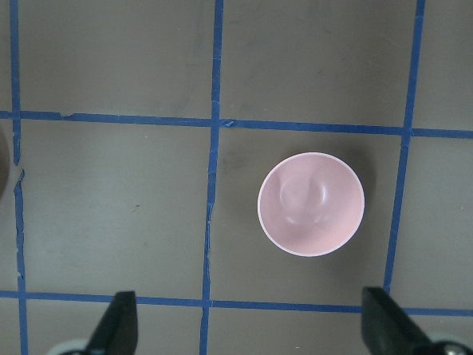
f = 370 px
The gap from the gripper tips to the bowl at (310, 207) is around 31.5 cm.
